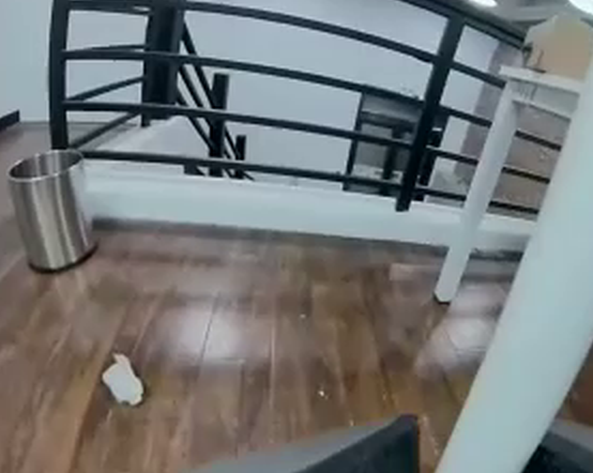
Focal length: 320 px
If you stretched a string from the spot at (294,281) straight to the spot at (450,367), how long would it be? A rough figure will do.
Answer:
Approx. 55 cm
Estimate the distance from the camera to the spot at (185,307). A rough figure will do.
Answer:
Approx. 95 cm
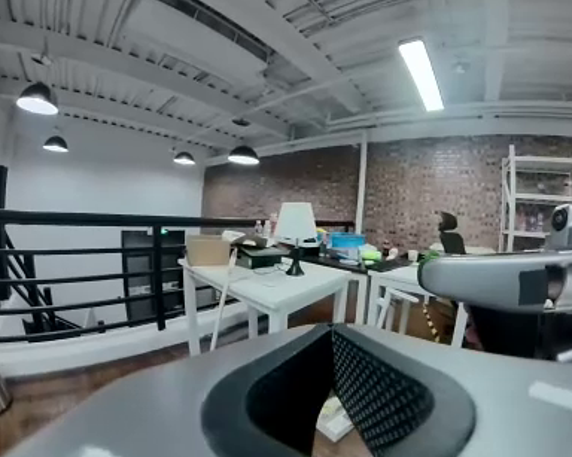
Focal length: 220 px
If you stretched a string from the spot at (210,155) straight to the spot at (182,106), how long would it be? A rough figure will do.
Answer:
Approx. 268 cm
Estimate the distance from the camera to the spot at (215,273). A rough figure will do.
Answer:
Approx. 110 cm
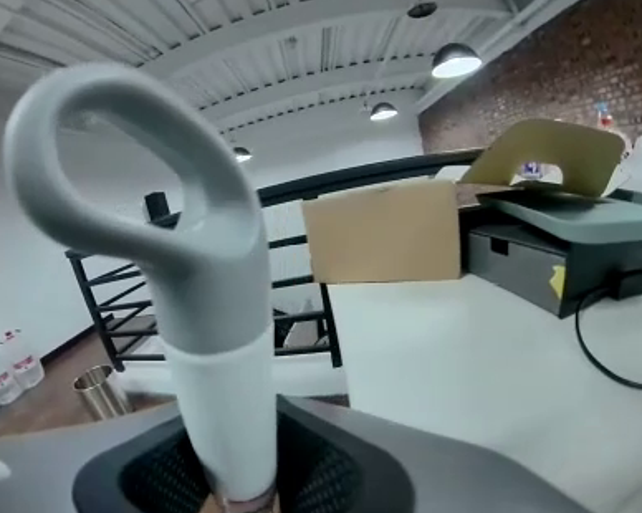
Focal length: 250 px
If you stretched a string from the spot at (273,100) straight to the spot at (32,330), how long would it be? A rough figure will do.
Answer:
Approx. 472 cm
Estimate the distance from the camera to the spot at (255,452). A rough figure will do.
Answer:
Approx. 6 cm
